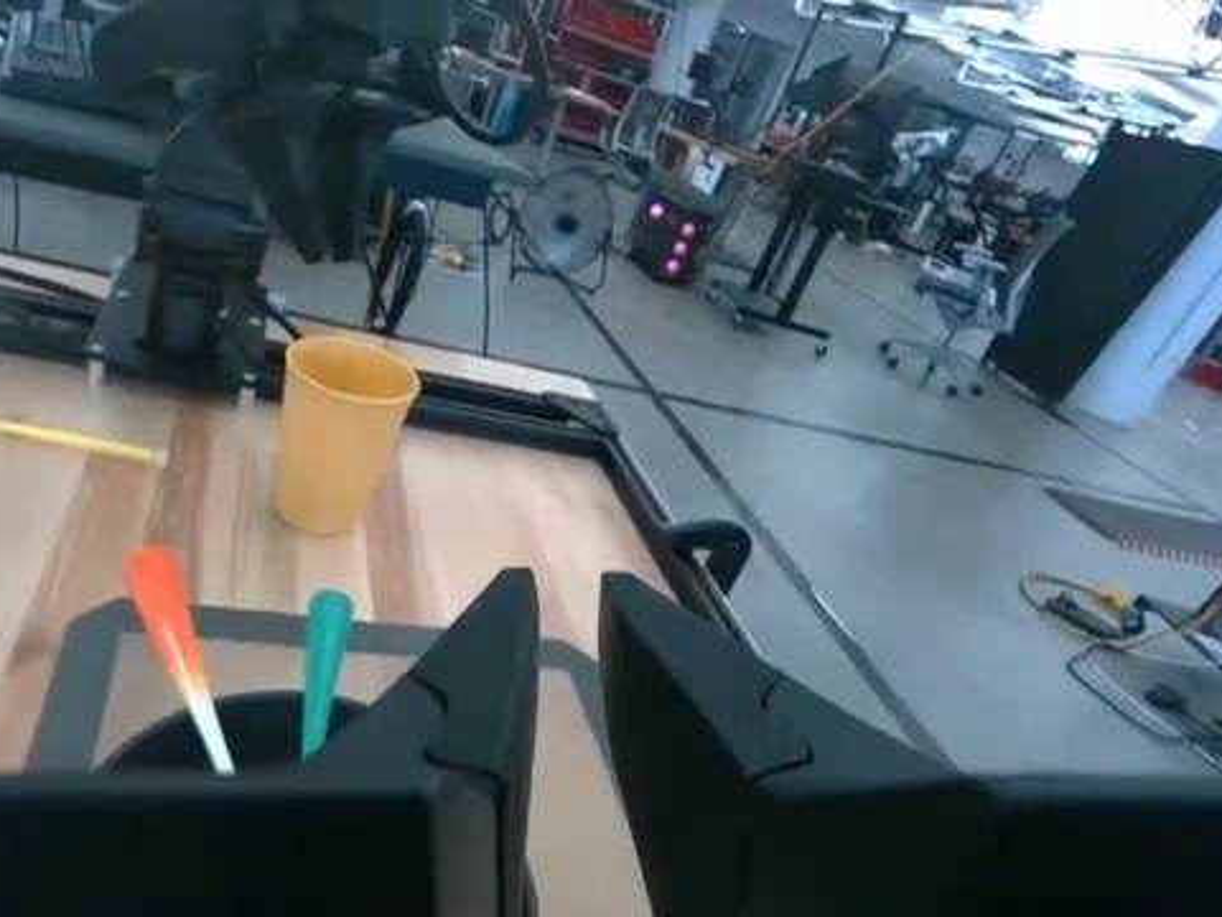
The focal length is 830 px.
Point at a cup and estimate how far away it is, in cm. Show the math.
Location: (322, 492)
Opposite edges: (339, 533), (355, 340)
Apparent size = √((355 - 339)² + (533 - 340)²) = 194 px
Actual size ≈ 12.1 cm
Distance from the camera = focal length × actual size / apparent size = 830 × 12.1 / 194 = 51.8 cm
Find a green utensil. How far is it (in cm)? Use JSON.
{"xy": [332, 607], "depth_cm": 31.5}
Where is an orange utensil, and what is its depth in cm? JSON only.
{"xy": [159, 589], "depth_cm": 29.2}
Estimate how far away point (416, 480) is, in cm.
61.3
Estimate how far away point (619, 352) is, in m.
3.743
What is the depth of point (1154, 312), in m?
4.881
